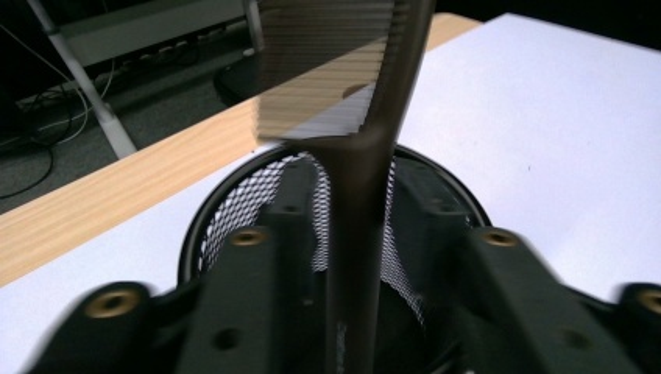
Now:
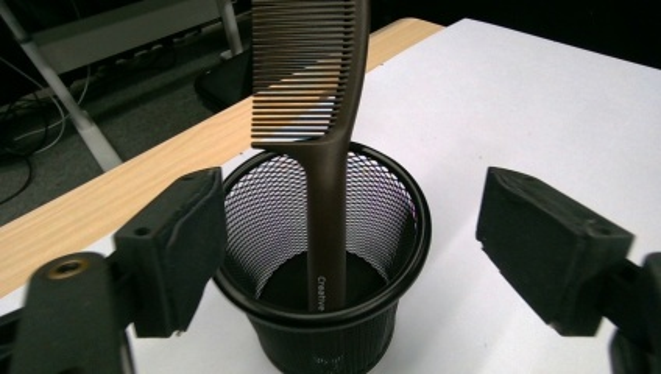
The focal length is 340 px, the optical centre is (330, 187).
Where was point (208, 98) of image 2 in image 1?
[226, 94]
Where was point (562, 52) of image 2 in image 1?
[621, 51]
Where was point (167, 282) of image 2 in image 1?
on the gripper
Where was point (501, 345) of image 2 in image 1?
out of view
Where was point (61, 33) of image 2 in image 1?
[88, 26]
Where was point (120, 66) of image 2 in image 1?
[145, 61]
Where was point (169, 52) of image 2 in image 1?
[192, 49]
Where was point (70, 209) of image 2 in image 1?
[65, 204]
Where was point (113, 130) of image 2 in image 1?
[133, 124]
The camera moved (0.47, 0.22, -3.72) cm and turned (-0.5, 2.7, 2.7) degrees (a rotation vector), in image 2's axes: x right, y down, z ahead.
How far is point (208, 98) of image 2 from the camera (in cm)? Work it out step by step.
Match in image 1: (226, 94)
Lens distortion: small
Without the rotation = (226, 94) rotated by (0.5, -2.7, -2.7) degrees = (203, 95)
Parallax in x = 203 - 208 = -5 px, too small to triangulate
Depth: about 78.9 cm
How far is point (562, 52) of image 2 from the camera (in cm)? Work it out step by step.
Match in image 1: (621, 51)
Lens distortion: small
Without the rotation = (621, 51) rotated by (0.5, -2.7, -2.7) degrees = (589, 40)
Parallax in x = 589 - 562 = 27 px
Pixels from centre = 589 - 330 = 259 px
Depth = (focal length * move right - pixels from centre * move ahead) / parallax = (340 * 0.47 - 259 * (-3.72)) / 27 = (159.8 - (-963.48)) / 27 = 1123.28 / 27 = 41.6 cm
